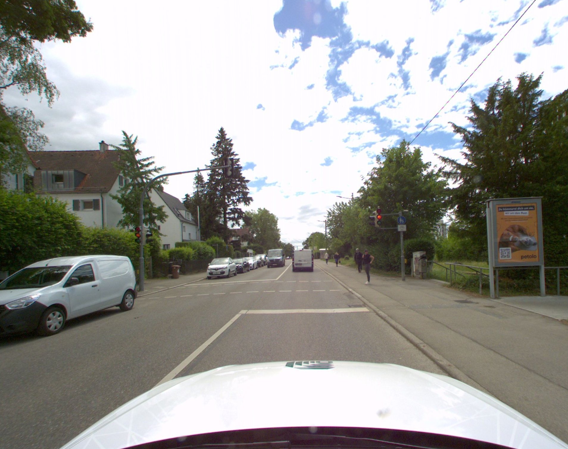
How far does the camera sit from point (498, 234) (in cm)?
814

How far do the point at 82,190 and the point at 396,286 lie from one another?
25.8 metres

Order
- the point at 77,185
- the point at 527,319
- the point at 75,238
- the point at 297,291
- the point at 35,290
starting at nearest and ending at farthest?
the point at 527,319
the point at 35,290
the point at 297,291
the point at 75,238
the point at 77,185

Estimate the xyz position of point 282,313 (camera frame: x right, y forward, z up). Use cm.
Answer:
(-2, 738, -229)

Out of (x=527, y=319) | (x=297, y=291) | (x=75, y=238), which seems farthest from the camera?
(x=75, y=238)

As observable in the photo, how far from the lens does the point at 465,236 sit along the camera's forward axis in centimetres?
1144

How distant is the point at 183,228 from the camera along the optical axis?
4591 centimetres

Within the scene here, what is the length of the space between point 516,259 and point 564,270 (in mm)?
1829

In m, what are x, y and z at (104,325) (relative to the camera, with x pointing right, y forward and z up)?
(-4.40, 7.28, -2.48)

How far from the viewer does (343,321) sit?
6.33 metres

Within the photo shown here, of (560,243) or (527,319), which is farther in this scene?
(560,243)

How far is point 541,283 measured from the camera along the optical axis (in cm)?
791

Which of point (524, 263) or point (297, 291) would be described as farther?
point (297, 291)

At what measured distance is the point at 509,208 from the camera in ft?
26.7

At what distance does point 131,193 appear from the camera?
25778mm

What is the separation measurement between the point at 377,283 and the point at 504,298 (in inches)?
225

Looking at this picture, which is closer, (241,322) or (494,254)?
(241,322)

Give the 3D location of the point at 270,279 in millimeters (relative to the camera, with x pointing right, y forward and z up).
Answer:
(-801, 17415, -3341)

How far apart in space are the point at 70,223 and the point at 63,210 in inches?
22.6

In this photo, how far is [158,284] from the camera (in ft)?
57.1

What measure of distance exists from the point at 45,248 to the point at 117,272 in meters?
4.04

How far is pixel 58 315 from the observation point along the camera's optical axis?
22.6 ft

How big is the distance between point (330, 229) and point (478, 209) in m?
50.9
